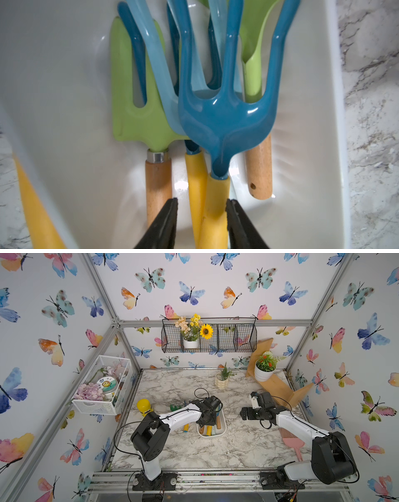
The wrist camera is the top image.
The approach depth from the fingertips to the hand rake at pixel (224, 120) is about 2.0 cm.
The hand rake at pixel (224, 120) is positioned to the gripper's right.
